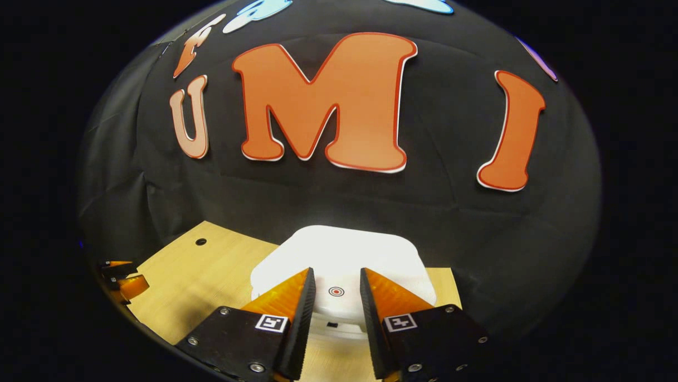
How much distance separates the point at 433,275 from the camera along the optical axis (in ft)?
1.534

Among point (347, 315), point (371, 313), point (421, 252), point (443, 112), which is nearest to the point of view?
point (371, 313)

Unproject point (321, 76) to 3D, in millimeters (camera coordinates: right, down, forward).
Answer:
(-26, -207, 227)

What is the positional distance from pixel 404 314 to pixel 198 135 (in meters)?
0.557

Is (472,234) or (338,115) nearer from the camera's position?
(338,115)

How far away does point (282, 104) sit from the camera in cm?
26.7

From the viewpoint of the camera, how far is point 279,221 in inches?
18.68

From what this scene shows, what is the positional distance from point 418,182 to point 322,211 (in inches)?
8.72

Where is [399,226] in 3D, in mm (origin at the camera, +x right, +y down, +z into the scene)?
(139, 93, 386)

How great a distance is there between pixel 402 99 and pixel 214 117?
39.8 cm

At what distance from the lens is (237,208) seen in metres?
0.500

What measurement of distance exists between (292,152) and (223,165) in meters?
0.225

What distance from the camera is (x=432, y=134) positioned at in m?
0.251

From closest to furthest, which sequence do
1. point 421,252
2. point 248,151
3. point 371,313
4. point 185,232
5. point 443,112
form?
point 371,313, point 443,112, point 248,151, point 421,252, point 185,232

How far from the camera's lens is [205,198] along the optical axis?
0.528 meters

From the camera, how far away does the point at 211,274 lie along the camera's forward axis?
1.400 feet

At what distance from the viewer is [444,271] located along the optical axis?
47.6 cm

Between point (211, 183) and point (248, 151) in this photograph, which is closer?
point (248, 151)

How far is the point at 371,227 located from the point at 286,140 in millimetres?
282

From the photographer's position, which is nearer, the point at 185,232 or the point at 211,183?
the point at 211,183

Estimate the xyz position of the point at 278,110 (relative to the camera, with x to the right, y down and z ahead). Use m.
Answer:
(-0.108, -0.164, 0.276)

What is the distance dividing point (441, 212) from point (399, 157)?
17.5cm

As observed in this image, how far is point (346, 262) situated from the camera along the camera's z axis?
199 mm
